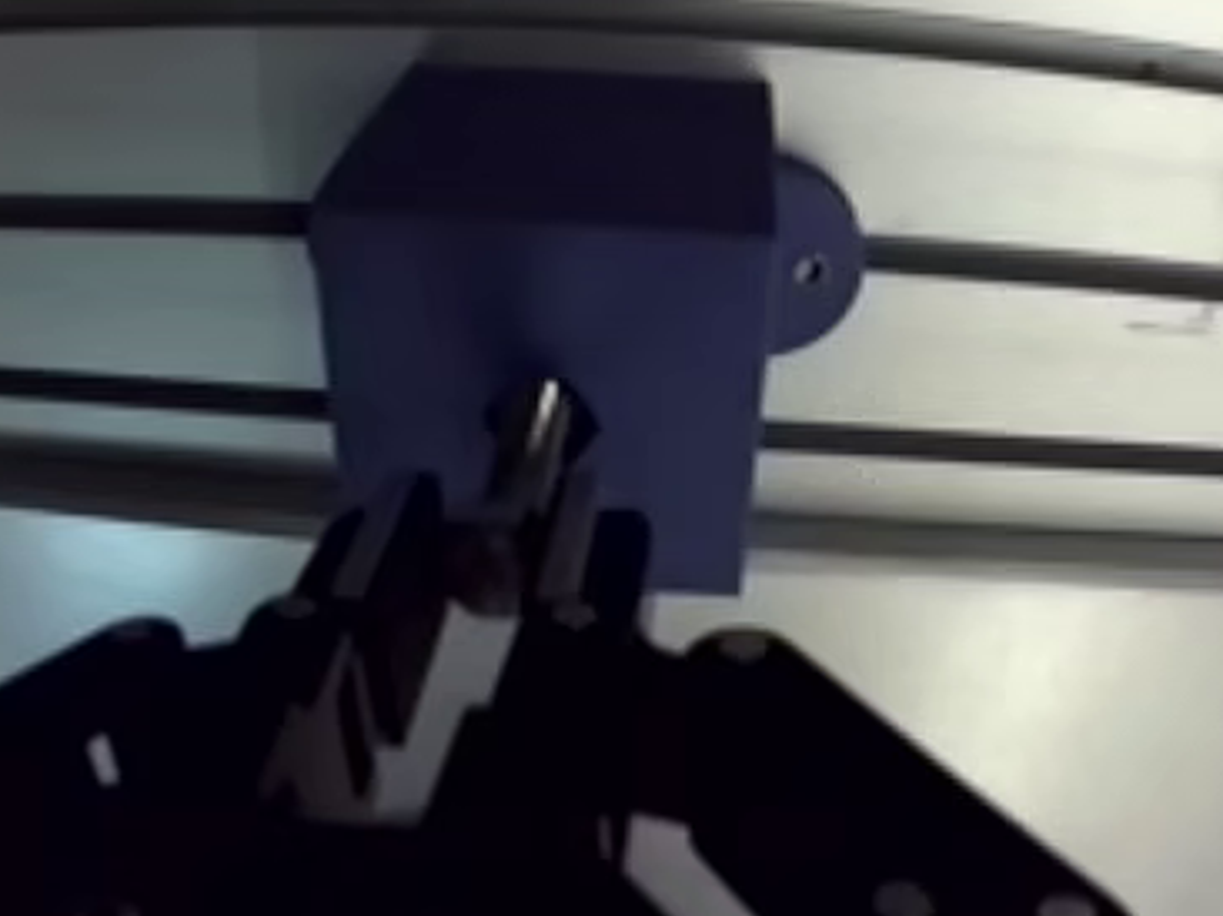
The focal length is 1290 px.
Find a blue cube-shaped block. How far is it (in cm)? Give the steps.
Position in the image: (546, 208)
Edges: (323, 314), (767, 337)
Span in the image = √((767 - 323)² + (337 - 314)²) = 445 px
Physical span ≈ 7.3 cm
Distance = focal length × physical span / span in the image = 1290 × 7.3 / 445 = 21.2 cm
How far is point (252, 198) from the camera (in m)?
0.28
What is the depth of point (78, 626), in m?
0.33
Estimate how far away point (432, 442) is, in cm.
21.8
